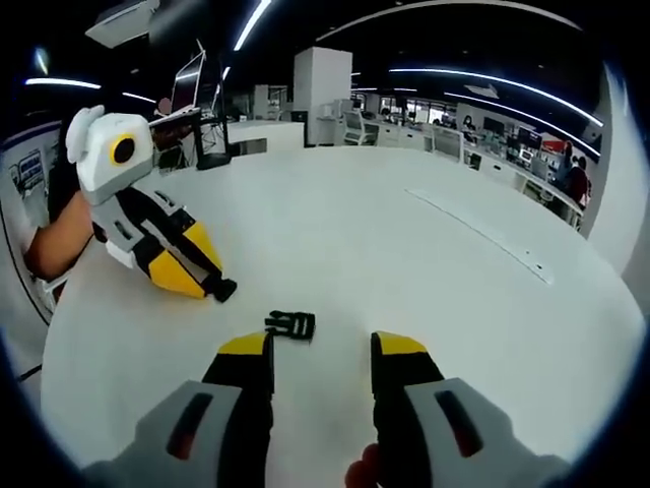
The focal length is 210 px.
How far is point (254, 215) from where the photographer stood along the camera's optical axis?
272 millimetres

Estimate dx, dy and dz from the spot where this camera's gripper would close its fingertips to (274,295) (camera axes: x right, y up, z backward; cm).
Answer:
(-5.0, 1.7, -3.6)

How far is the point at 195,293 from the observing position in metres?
0.143

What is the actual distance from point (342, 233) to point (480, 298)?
168 millimetres

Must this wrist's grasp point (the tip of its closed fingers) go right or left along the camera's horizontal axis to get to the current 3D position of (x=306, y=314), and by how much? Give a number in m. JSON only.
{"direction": "left", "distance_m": 0.023}

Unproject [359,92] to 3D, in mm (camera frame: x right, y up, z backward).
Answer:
(958, 4224, -4749)

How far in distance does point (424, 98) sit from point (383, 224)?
18.290 feet

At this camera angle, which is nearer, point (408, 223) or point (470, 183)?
point (408, 223)

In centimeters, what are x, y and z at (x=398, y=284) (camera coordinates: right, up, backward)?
(6.6, -3.3, -18.2)

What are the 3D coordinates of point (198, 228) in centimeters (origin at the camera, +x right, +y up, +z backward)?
(-10.6, 1.6, -16.1)

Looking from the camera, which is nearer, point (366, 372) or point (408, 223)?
point (366, 372)

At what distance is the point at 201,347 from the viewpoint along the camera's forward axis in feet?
0.382

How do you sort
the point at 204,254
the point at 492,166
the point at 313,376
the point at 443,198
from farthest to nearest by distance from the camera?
1. the point at 492,166
2. the point at 443,198
3. the point at 204,254
4. the point at 313,376

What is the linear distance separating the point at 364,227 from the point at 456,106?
539.1 cm

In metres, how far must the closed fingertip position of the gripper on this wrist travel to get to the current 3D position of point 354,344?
0.013

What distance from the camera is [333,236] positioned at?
0.790 ft

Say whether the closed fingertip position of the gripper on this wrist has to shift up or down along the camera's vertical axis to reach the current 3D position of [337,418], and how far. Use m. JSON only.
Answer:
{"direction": "down", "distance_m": 0.037}

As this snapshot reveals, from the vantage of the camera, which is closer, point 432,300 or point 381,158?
point 432,300

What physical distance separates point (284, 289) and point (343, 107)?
4244 millimetres

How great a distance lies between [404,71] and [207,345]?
6166 millimetres

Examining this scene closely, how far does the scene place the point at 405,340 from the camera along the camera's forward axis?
94 millimetres

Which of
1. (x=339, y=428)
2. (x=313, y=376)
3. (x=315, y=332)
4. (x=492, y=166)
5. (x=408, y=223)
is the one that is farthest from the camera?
(x=492, y=166)

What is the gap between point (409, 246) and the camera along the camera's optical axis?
23.4cm

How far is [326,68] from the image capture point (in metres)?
3.455

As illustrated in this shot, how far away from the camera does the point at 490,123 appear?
2.996m

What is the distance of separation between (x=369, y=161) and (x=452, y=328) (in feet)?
1.709

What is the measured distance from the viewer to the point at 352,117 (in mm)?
2978
